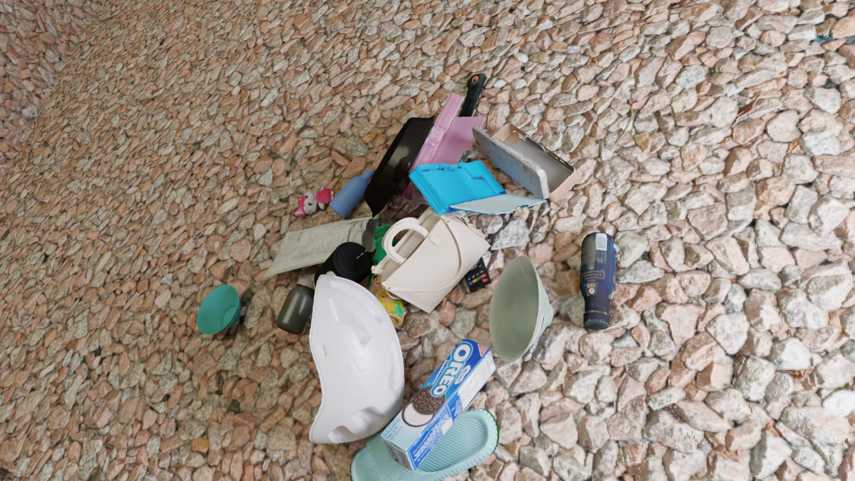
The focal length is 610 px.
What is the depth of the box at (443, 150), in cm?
126.0
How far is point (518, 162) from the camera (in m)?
1.132
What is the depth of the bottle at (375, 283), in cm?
120.5
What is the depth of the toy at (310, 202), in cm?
144.4
